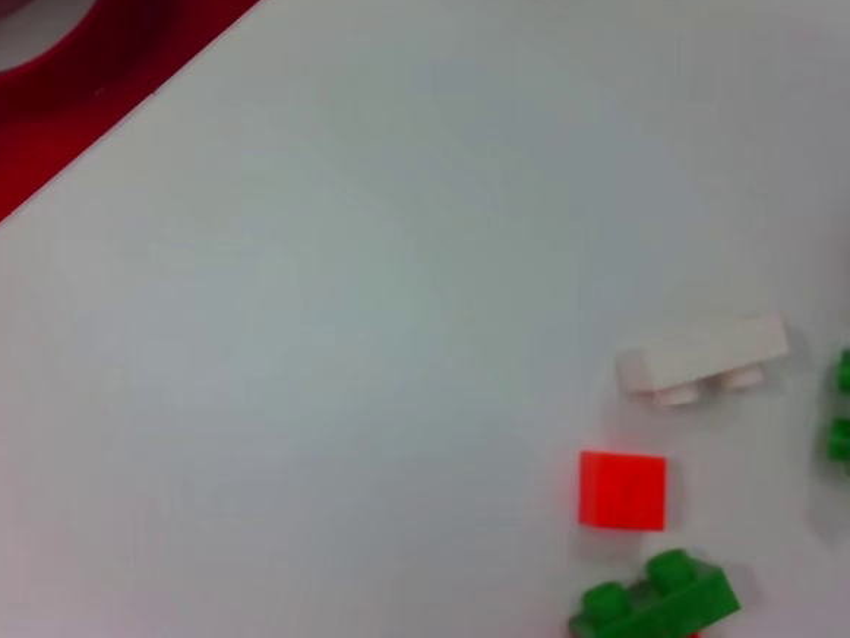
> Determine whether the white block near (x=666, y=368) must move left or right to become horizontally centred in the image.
left
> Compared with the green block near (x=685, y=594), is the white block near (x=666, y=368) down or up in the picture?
up
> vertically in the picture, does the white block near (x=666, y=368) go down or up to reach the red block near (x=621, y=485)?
down
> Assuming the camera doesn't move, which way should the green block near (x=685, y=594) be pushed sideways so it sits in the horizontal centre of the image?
left
